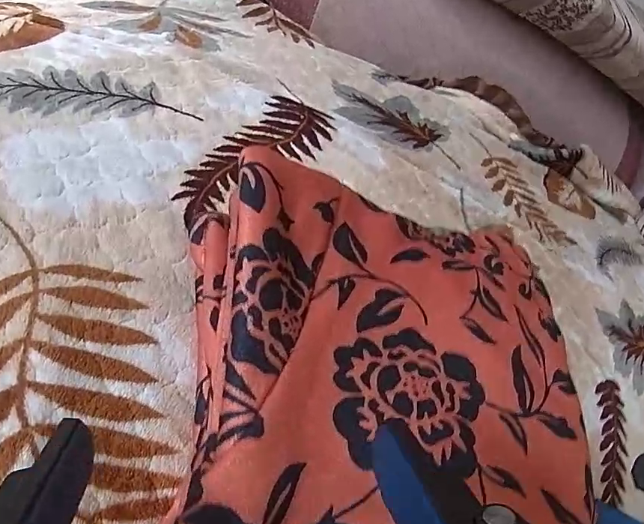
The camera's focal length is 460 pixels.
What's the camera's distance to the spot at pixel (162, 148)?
~28.0cm

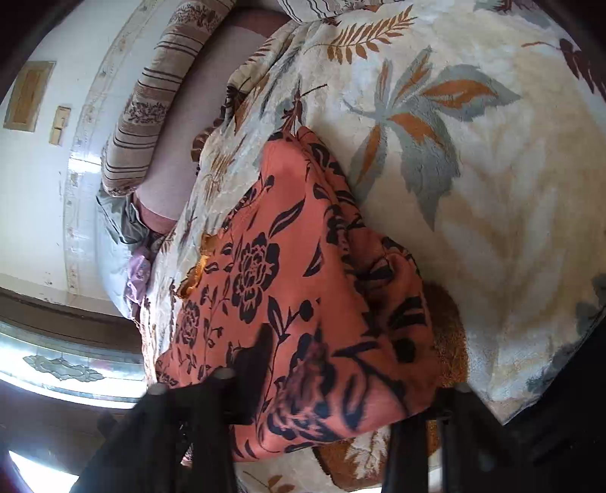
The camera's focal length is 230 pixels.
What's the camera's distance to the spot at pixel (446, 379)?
~8.8cm

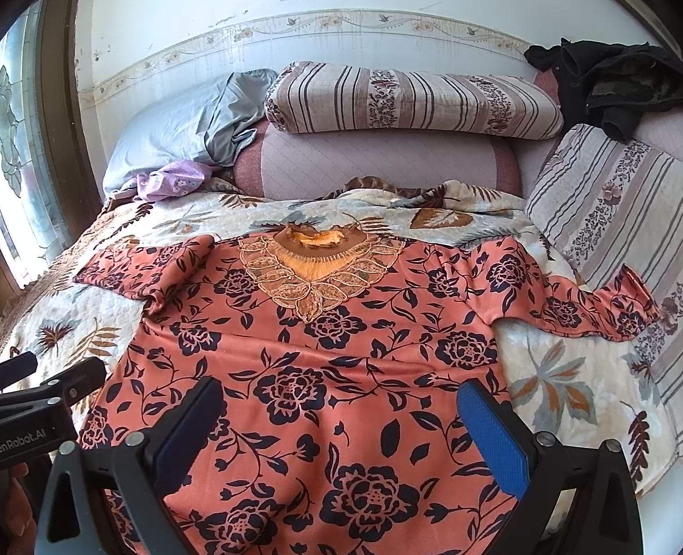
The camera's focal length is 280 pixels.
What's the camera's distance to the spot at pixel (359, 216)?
~56.6cm

